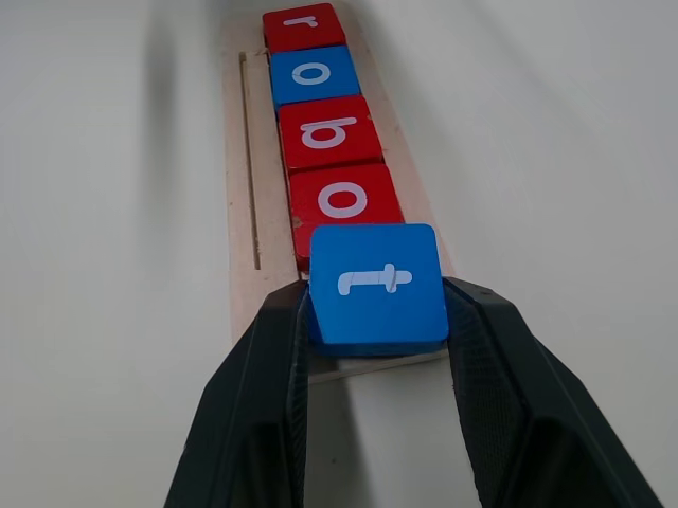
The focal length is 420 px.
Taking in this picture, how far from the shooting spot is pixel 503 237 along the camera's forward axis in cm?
13.0

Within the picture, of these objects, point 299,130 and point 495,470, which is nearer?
point 495,470

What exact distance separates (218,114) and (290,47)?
0.128 feet

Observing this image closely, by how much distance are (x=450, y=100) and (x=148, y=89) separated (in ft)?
0.414

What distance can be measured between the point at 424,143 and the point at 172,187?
9.2cm

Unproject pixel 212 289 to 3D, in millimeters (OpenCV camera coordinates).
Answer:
(-36, 11, 124)

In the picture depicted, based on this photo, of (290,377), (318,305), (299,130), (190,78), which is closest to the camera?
(290,377)

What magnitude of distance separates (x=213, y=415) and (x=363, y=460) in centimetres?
4.9

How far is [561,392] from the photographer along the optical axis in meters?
0.062

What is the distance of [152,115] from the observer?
0.168 meters

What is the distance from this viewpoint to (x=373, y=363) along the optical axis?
104 millimetres

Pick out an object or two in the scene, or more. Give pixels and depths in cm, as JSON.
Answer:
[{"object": "pale wooden tray", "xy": [241, 200], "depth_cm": 13.0}]

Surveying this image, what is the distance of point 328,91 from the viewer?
0.450 ft

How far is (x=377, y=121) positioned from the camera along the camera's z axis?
15.2cm

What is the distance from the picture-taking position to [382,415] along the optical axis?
3.94 inches

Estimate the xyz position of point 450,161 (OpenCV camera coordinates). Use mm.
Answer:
(42, -33, 148)

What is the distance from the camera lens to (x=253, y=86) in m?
0.158

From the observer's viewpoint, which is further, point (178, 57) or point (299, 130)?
point (178, 57)
